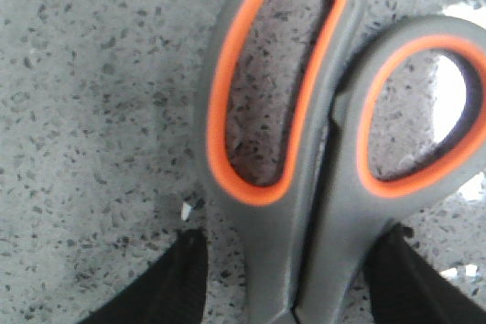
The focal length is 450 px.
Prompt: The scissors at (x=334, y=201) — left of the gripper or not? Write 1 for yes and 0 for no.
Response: 0

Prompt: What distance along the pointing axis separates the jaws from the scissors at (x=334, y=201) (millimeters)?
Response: 6 mm ahead.

